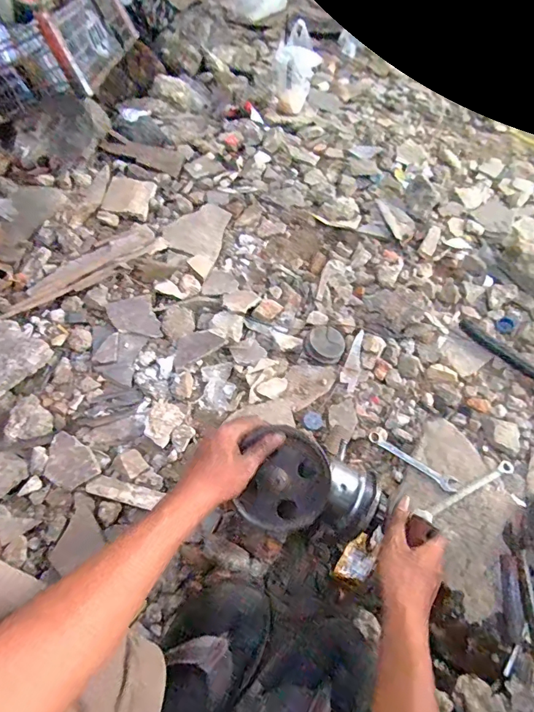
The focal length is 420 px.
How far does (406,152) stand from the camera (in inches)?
40.70

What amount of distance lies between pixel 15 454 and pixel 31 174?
23.46 inches

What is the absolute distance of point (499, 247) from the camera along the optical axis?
87.6 cm

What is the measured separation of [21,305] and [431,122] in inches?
42.38

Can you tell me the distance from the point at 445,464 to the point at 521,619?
0.678ft

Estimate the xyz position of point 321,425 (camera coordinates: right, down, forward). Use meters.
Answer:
(0.089, 0.112, 0.685)

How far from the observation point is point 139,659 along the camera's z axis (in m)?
0.398

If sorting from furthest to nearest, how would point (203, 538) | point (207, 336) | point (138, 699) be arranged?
point (207, 336) > point (203, 538) > point (138, 699)

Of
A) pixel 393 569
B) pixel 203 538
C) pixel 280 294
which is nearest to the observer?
pixel 393 569

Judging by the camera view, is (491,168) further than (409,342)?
Yes

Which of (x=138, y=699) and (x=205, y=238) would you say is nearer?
(x=138, y=699)

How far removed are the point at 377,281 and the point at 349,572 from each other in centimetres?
52.7

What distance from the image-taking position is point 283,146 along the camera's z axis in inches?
39.71

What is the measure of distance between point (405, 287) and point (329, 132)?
513 mm

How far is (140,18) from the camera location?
114.0 cm

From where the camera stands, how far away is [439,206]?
3.087 ft

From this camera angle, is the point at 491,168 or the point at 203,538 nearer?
the point at 203,538

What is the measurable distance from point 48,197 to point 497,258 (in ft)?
3.031

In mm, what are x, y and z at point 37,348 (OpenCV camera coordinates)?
(-371, -11, 682)

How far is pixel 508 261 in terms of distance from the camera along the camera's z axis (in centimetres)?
85.3

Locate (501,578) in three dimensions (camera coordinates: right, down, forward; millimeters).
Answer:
(315, 299, 568)

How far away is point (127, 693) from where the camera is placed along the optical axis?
372mm

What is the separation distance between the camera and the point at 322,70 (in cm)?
120.0
